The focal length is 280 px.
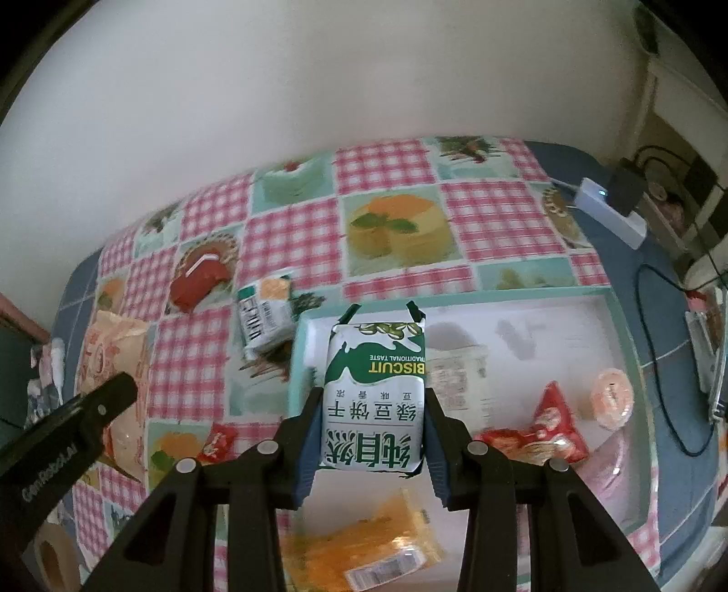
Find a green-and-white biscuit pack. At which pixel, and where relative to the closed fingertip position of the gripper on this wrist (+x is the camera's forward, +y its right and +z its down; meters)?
[375, 391], offset (-0.024, 0.002, -0.009)

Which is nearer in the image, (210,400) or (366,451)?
(366,451)

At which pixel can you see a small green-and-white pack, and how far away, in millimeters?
(266,318), 232 millimeters

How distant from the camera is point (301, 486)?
0.069 metres

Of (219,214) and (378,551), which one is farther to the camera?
(219,214)

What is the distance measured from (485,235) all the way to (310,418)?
261mm

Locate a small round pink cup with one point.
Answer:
(612, 398)

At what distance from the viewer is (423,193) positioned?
303 mm

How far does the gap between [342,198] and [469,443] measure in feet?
1.004

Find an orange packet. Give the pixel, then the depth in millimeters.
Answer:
(368, 551), 127 millimeters

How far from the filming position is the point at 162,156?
31.2cm

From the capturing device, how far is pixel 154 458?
0.690 ft

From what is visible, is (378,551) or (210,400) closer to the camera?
(378,551)

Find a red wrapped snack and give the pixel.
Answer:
[541, 437]

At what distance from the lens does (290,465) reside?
71 mm

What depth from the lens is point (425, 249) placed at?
27.2 centimetres

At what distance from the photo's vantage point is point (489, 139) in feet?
1.088

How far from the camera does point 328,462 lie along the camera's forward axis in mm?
97

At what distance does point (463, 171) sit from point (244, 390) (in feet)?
1.172

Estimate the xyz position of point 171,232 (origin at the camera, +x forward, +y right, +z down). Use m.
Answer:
(0.340, -0.306, -0.136)

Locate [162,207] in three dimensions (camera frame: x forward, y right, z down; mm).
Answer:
(395, -395, -216)

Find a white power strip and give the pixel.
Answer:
(609, 211)

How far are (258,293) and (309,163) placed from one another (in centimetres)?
21.3
